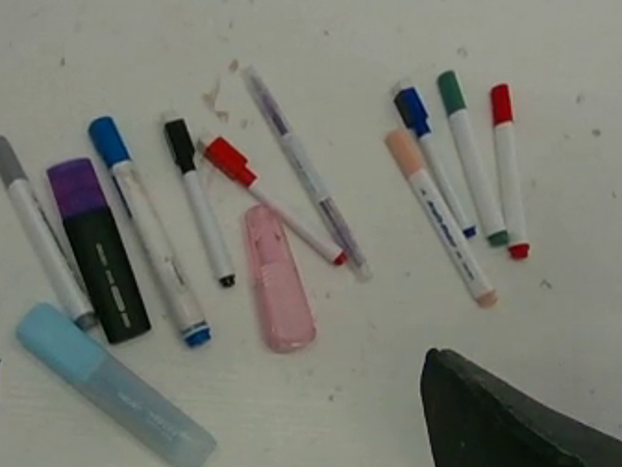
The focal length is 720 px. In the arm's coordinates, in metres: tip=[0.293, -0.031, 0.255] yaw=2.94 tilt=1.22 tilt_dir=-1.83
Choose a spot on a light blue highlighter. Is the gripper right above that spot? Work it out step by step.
Light blue highlighter: at (47, 332)
Spot straight below the gripper: (163, 456)
Error right in the image ≈ -0.061 m
Error up in the image ≈ 0.059 m
Image right, in the arm's axes = (cos(yaw), sin(yaw)) = (cos(2.94), sin(2.94)) = (-0.980, 0.200)
Image up, in the arm's axes = (-sin(yaw), cos(yaw)) = (-0.200, -0.980)
Move = error right × image right + error up × image up = -0.061 × (-0.980, 0.200) + 0.059 × (-0.200, -0.980) = (0.048, -0.070) m
Target = tip + move = (0.293, -0.031) + (0.048, -0.070) = (0.341, -0.101) m
Distance to move = √(0.048² + (-0.070)²) = 0.085 m
Lined up (within 0.02 m)? 0.085 ≥ 0.02, so no
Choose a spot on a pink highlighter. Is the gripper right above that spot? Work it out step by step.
Pink highlighter: at (286, 314)
Spot straight below the gripper: (163, 456)
Error right in the image ≈ 0.065 m
Error up in the image ≈ 0.077 m
Image right, in the arm's axes = (cos(yaw), sin(yaw)) = (cos(2.94), sin(2.94)) = (-0.980, 0.200)
Image up, in the arm's axes = (-sin(yaw), cos(yaw)) = (-0.200, -0.980)
Move = error right × image right + error up × image up = 0.065 × (-0.980, 0.200) + 0.077 × (-0.200, -0.980) = (-0.079, -0.062) m
Target = tip + move = (0.293, -0.031) + (-0.079, -0.062) = (0.214, -0.093) m
Distance to move = √((-0.079)² + (-0.062)²) = 0.100 m
Lined up (within 0.02 m)? 0.100 ≥ 0.02, so no
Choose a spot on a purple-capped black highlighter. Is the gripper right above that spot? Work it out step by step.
Purple-capped black highlighter: at (91, 230)
Spot straight below the gripper: (163, 456)
Error right in the image ≈ -0.043 m
Error up in the image ≈ 0.117 m
Image right, in the arm's axes = (cos(yaw), sin(yaw)) = (cos(2.94), sin(2.94)) = (-0.980, 0.200)
Image up, in the arm's axes = (-sin(yaw), cos(yaw)) = (-0.200, -0.980)
Move = error right × image right + error up × image up = -0.043 × (-0.980, 0.200) + 0.117 × (-0.200, -0.980) = (0.019, -0.123) m
Target = tip + move = (0.293, -0.031) + (0.019, -0.123) = (0.312, -0.154) m
Distance to move = √(0.019² + (-0.123)²) = 0.124 m
Lined up (within 0.02 m)? 0.124 ≥ 0.02, so no
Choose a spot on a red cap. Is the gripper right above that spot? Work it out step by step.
Red cap: at (228, 160)
Spot straight below the gripper: (163, 456)
Error right in the image ≈ 0.031 m
Error up in the image ≈ 0.167 m
Image right, in the arm's axes = (cos(yaw), sin(yaw)) = (cos(2.94), sin(2.94)) = (-0.980, 0.200)
Image up, in the arm's axes = (-sin(yaw), cos(yaw)) = (-0.200, -0.980)
Move = error right × image right + error up × image up = 0.031 × (-0.980, 0.200) + 0.167 × (-0.200, -0.980) = (-0.064, -0.157) m
Target = tip + move = (0.293, -0.031) + (-0.064, -0.157) = (0.229, -0.188) m
Distance to move = √((-0.064)² + (-0.157)²) = 0.170 m
Lined up (within 0.02 m)? 0.170 ≥ 0.02, so no
